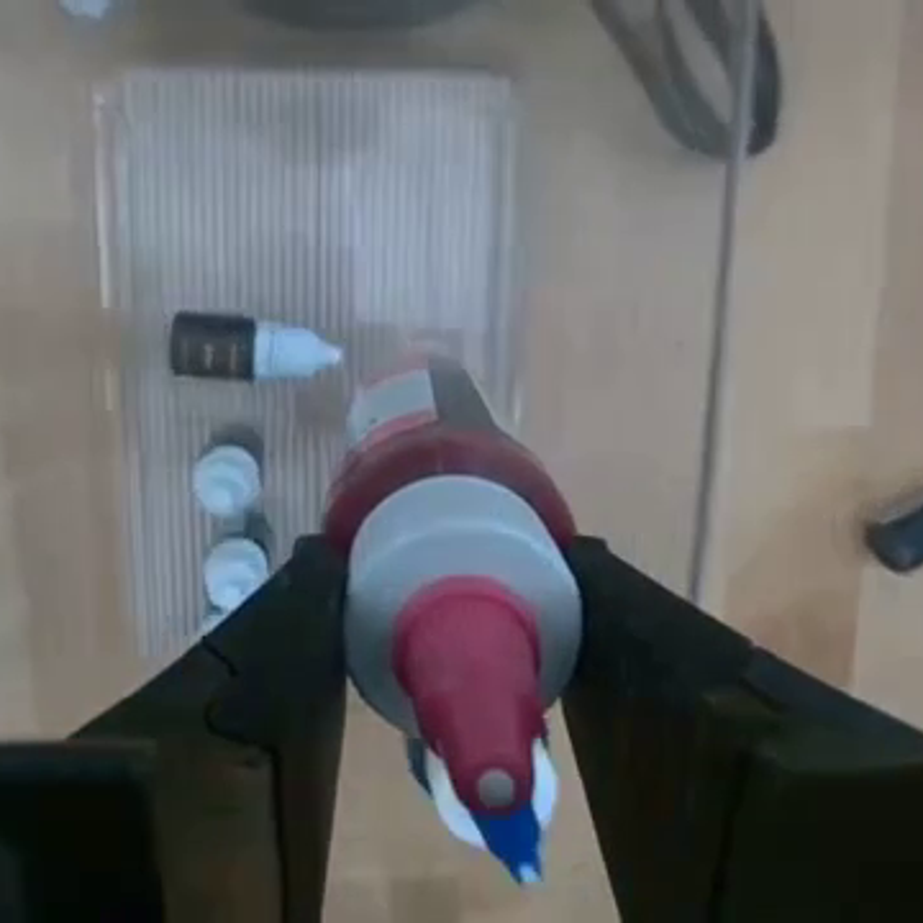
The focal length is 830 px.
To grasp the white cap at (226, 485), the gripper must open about 1.8cm.
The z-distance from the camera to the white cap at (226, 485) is 22.3cm.
